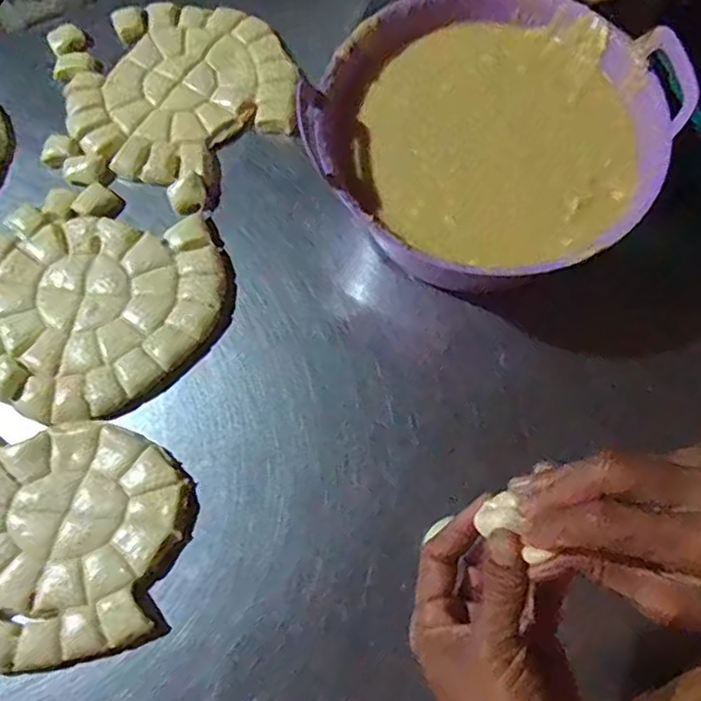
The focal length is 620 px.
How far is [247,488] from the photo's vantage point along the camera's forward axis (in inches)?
20.57

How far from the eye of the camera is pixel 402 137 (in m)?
0.542

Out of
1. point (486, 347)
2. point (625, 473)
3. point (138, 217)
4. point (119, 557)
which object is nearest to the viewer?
point (625, 473)

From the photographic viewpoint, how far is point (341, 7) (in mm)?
763

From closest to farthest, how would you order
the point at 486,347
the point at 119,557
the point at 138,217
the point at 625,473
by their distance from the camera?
the point at 625,473 < the point at 119,557 < the point at 486,347 < the point at 138,217

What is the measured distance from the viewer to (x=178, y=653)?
46.8 centimetres

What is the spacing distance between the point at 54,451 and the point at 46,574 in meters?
0.100

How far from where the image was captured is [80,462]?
20.59 inches

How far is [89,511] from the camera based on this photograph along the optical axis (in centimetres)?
50.4

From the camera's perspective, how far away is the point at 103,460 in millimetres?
523

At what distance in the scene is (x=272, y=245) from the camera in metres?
0.607

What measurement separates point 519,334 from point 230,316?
0.872 ft

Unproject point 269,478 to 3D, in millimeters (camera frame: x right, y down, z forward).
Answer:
(-69, 110, 524)

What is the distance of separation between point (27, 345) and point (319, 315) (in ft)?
0.864

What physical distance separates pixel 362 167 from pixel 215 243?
0.169 meters

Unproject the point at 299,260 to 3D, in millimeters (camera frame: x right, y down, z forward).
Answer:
(-49, -86, 600)

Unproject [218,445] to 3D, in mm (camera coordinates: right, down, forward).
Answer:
(-114, 83, 537)

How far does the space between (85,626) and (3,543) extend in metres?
0.098

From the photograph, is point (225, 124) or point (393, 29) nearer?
point (393, 29)

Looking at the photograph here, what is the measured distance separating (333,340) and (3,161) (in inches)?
15.26

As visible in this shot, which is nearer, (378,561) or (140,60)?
(378,561)

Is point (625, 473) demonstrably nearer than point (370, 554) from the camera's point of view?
Yes

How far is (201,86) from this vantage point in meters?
0.665
